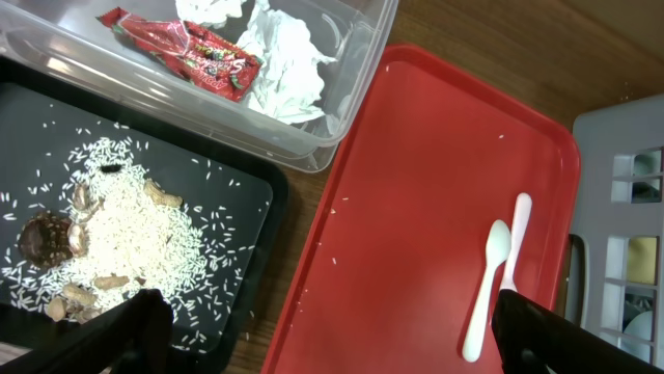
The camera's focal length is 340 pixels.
Question: Sideways adjustment for the red wrapper at pixel x=201, y=57?
Options: 12 centimeters left | 12 centimeters right
Answer: 12 centimeters left

Question: how far do my fingers have to go to hit the black tray at pixel x=39, y=100, each way
Options: 25 centimeters right, 1 centimeter up and 21 centimeters forward | 25 centimeters left, 1 centimeter up and 21 centimeters forward
Answer: 25 centimeters left, 1 centimeter up and 21 centimeters forward

Question: Hand frame: the red wrapper at pixel x=201, y=57's up/down offset from the tool axis?
Options: 4 centimeters up | 4 centimeters down
Answer: 4 centimeters up

Question: Estimate the camera's range to the red wrapper at pixel x=201, y=57.
Options: 63 centimeters | 133 centimeters | 30 centimeters
Answer: 30 centimeters

